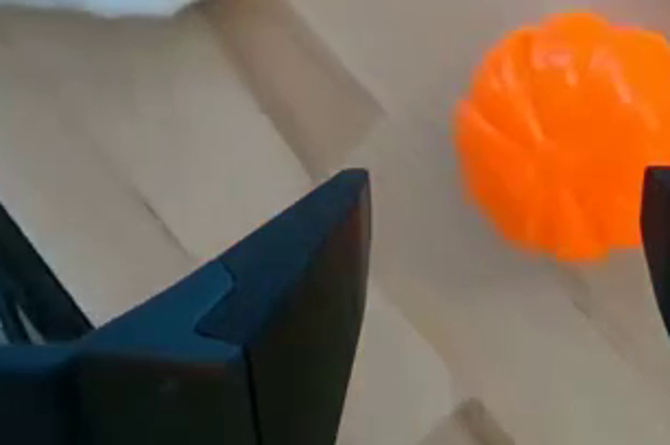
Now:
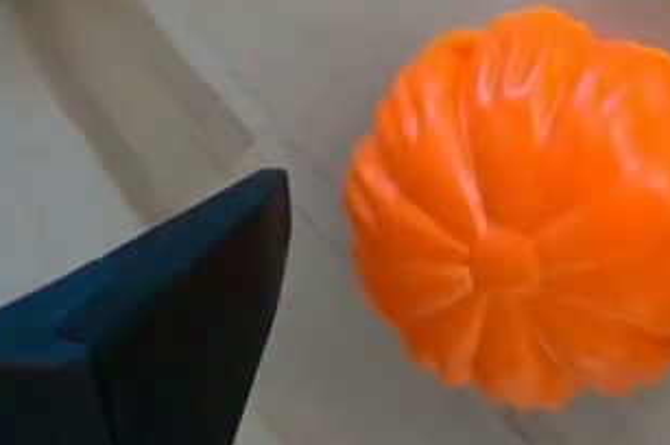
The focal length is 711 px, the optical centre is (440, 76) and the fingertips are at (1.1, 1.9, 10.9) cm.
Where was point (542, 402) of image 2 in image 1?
[582, 253]
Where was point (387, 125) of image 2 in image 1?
[480, 88]
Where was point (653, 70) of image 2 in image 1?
[647, 46]
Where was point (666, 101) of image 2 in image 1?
[654, 63]
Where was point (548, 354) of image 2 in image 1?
[587, 223]
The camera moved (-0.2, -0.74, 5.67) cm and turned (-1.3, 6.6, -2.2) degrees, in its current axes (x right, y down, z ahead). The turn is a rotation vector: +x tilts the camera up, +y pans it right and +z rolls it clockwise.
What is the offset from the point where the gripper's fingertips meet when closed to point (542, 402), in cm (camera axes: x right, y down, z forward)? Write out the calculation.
Same point in image 1: (582, 253)
Lens distortion: small
With the camera's turn undone = (582, 253) rotated by (1.3, -6.6, 2.2) degrees = (491, 237)
Shift in y = 237 − 402 = -165 px
Pixels from centre = 237 − 76 = 161 px
Depth = (focal length × move down − pixels from centre × move ahead) / shift = (711 × (-0.74) − 161 × 5.67) / (-165) = (-526.14 − 912.87) / (-165) = -1439.01 / (-165) = 8.7 cm
Right of the camera = (x − centre x) × depth / focal length = (542 − 440) × 8.7 / 711 = 1.2 cm
Down from the camera = (y − centre y) × depth / focal length = (402 − 76) × 8.7 / 711 = 4.0 cm
Offset = (right, down, depth) − fingertips = (1.2, 4.0, 8.7) − (1.1, 1.9, 10.9) = (0.1, 2.1, -2.2) cm
Between the fingers? maybe
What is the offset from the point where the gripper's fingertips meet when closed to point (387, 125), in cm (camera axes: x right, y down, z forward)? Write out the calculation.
Same point in image 1: (480, 88)
Lens distortion: small
With the camera's turn undone = (480, 88) rotated by (1.3, -6.6, 2.2) degrees = (398, 72)
Shift in y = 72 − 125 = -53 px
Pixels from centre = 72 − 76 = -4 px
Depth = (focal length × move down − pixels from centre × move ahead) / shift = (711 × (-0.74) − (-4) × 5.67) / (-53) = (-526.14 − (-22.68)) / (-53) = -503.46 / (-53) = 9.5 cm
Right of the camera = (x − centre x) × depth / focal length = (387 − 440) × 9.5 / 711 = -0.7 cm
Down from the camera = (y − centre y) × depth / focal length = (125 − 76) × 9.5 / 711 = 0.7 cm
Offset = (right, down, depth) − fingertips = (-0.7, 0.7, 9.5) − (1.1, 1.9, 10.9) = (-1.8, -1.2, -1.4) cm
Between the fingers? maybe
